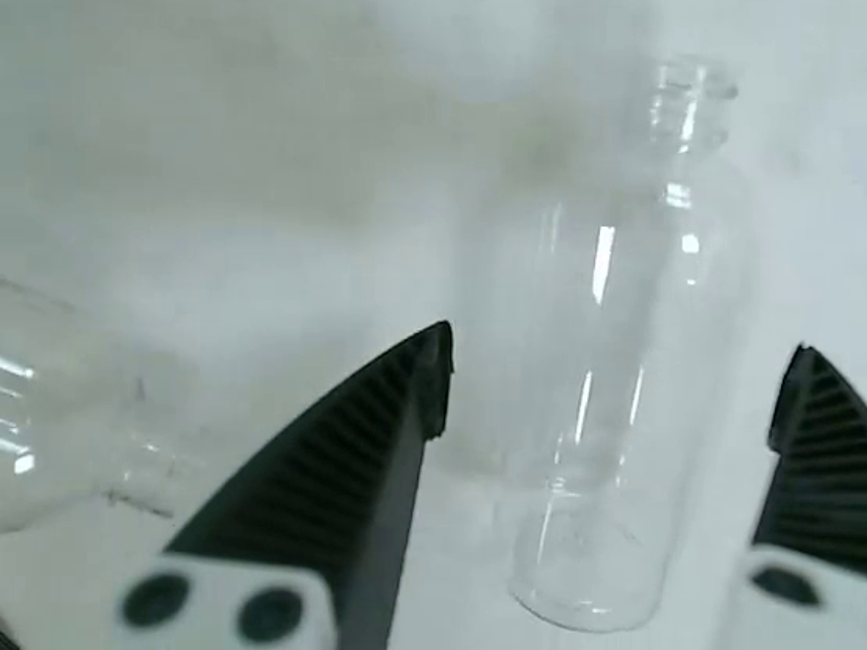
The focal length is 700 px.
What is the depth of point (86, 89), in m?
0.137
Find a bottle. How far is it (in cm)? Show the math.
Pixel: (622, 291)
Opposite edges: (491, 344), (731, 344)
Size in the image = 731 - 491 = 240 px
True size ≈ 5.8 cm
Depth = focal length × true size / size in the image = 700 × 5.8 / 240 = 16.9 cm
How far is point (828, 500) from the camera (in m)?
0.090
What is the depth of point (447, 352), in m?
0.132
